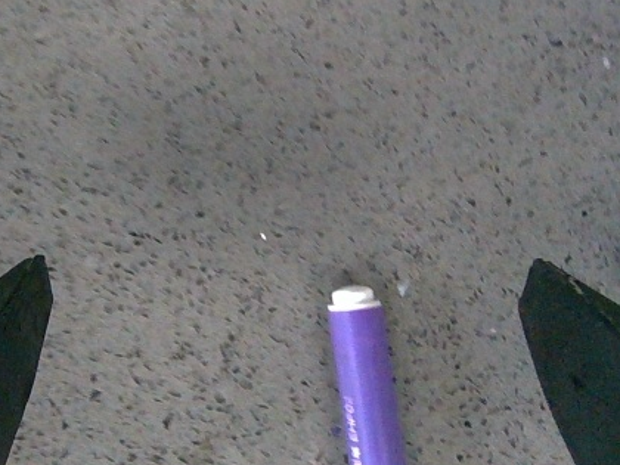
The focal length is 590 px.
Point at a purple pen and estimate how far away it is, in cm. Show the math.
Location: (356, 313)
Endpoints: (341, 401), (395, 393)
Span in the image = √((395 − 341)² + (401 − 393)²) = 55 px
Physical span ≈ 1.5 cm
Distance = focal length × physical span / span in the image = 590 × 1.5 / 55 = 16.1 cm
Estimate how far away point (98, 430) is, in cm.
17.0
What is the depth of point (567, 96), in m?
0.19
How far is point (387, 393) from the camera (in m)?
0.16
